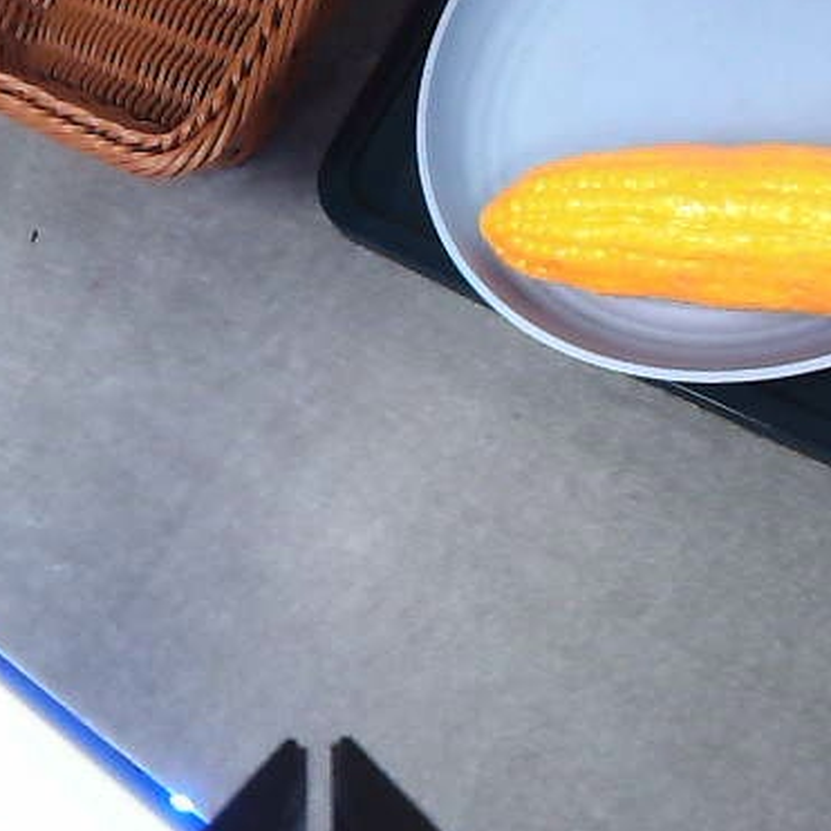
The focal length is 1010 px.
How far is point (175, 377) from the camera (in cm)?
39.9
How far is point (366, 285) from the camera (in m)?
0.376
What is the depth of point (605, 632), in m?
0.317
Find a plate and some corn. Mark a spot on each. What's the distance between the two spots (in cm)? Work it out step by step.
Plate: pixel (536, 75), depth: about 35.8 cm
Corn: pixel (791, 227), depth: about 27.4 cm
Offset across the image: about 9.3 cm
Depth offset = 35.8 - 27.4 = 8.4 cm
Straight-line distance = sqrt(offset across the image^2 + depth offset^2) = sqrt(9.3^2 + 8.4^2) = 12.5 cm
